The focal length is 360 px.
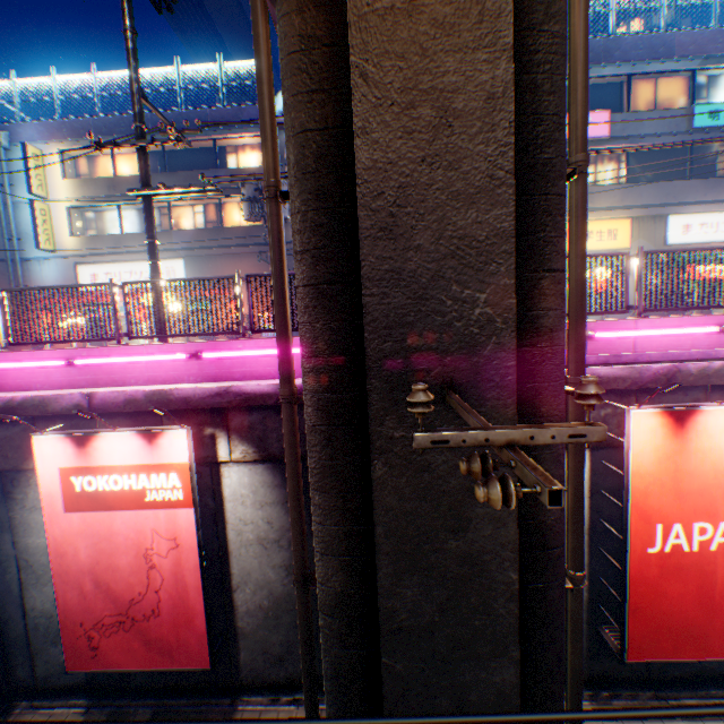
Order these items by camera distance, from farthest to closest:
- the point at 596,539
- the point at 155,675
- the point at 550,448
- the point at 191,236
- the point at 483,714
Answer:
the point at 191,236, the point at 155,675, the point at 596,539, the point at 550,448, the point at 483,714

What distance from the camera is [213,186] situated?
24.2 ft

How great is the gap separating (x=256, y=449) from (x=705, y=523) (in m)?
7.57

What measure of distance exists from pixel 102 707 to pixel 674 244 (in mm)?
24672

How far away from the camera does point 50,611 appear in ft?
23.4

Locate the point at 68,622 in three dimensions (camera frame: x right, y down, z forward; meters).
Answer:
(-5.18, 4.60, 6.39)

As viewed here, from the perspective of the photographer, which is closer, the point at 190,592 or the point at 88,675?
the point at 190,592

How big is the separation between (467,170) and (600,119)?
17.8m

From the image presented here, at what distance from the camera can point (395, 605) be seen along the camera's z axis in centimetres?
395

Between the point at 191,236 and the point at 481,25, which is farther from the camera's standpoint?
the point at 191,236

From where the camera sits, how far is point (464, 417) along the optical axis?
285 cm

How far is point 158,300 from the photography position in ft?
23.9

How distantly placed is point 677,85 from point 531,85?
20.0 meters

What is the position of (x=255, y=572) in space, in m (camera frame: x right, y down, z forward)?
(-2.04, 4.02, 6.90)

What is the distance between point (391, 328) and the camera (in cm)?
364

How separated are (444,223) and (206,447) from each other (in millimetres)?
5607

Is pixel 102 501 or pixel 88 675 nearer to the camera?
pixel 102 501

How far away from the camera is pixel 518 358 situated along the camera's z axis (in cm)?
400

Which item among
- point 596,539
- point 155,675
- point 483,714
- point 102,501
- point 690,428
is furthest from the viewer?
point 155,675

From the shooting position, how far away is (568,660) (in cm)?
483

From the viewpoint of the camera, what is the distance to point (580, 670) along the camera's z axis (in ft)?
15.7

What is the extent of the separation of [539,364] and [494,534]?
6.19ft

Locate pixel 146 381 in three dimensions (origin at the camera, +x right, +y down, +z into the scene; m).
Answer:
(-4.11, 0.38, 6.91)
